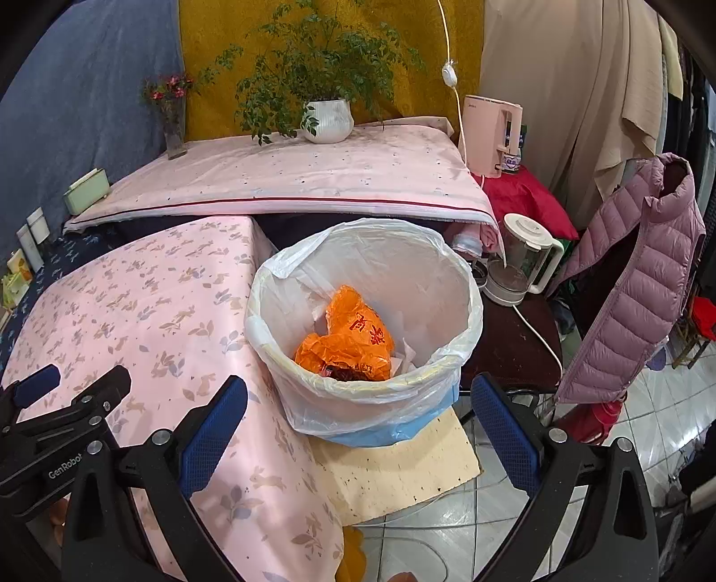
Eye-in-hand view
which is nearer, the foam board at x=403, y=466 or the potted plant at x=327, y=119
It's the foam board.
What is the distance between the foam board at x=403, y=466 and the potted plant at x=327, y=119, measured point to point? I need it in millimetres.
Best guess: 848 millimetres.
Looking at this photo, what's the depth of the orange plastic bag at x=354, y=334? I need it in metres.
About 0.406 metres.
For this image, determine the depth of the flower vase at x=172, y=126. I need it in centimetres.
The depth is 83.3 centimetres.
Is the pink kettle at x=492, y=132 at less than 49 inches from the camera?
yes
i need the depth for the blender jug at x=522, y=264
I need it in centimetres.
About 62.6 centimetres.
